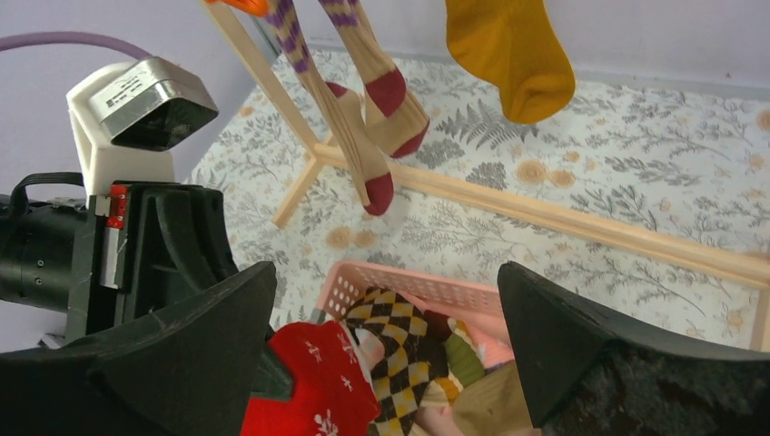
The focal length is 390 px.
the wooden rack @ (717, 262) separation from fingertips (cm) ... 41
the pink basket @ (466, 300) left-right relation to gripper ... right
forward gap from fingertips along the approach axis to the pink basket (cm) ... 14
